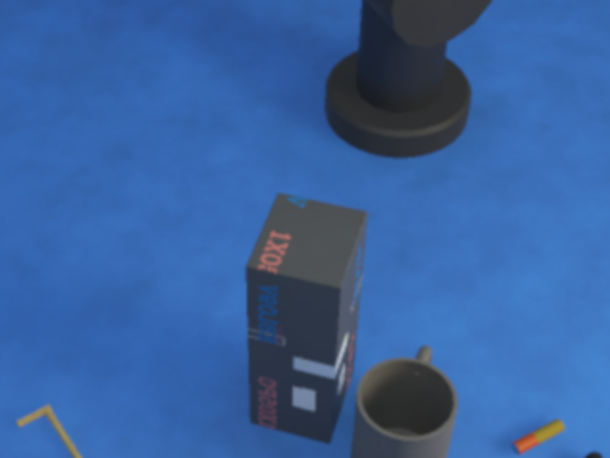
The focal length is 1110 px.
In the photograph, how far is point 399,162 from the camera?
1.080 meters

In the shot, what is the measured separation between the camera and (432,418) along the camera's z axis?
0.834 metres

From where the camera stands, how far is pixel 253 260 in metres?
0.737

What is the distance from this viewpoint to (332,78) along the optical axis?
1.110 m

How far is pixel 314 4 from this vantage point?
125.6 centimetres

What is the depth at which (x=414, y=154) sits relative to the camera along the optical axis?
1.077 m

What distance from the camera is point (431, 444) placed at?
76.5cm

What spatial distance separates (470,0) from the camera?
3.231 ft
